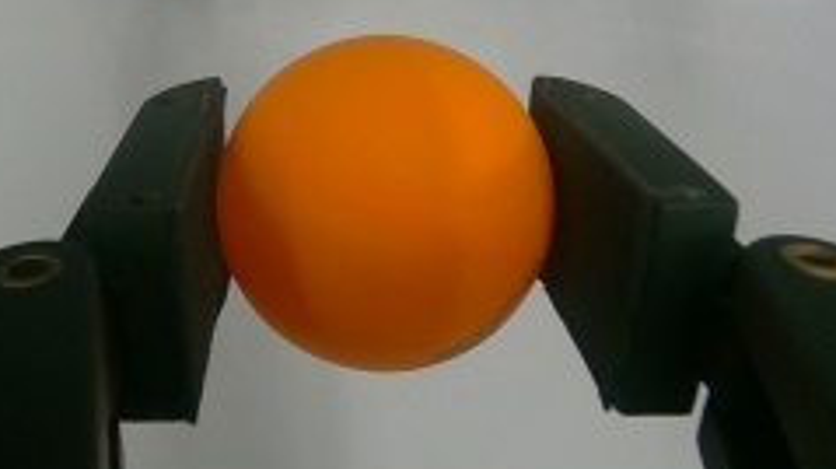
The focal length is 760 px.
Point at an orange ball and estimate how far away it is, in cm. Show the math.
Location: (383, 183)
Edges: (267, 85), (502, 320)
Size in pixels = √((502 − 267)² + (320 − 85)²) = 332 px
True size ≈ 4.1 cm
Distance from the camera = focal length × true size ÷ size in pixels = 760 × 4.1 ÷ 332 = 9.4 cm
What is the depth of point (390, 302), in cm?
8.8
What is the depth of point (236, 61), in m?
0.292
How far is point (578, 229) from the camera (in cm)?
9.1
